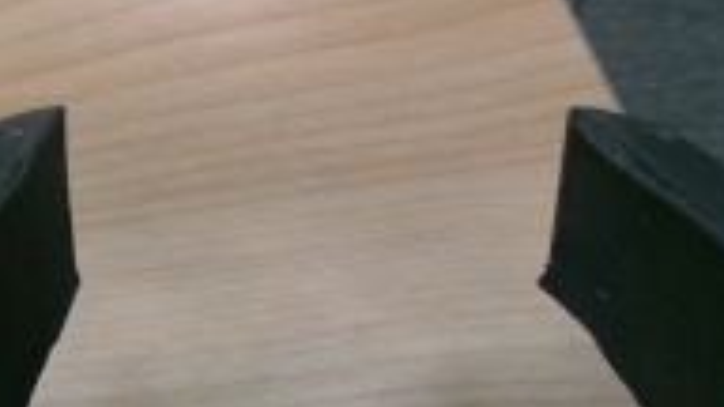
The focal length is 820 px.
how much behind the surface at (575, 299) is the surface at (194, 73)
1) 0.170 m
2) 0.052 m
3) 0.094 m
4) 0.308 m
2
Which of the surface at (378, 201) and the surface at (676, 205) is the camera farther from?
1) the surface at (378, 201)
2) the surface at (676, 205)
1
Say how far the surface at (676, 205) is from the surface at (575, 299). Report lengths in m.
0.023 m
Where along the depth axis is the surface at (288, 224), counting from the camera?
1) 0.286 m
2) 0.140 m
2
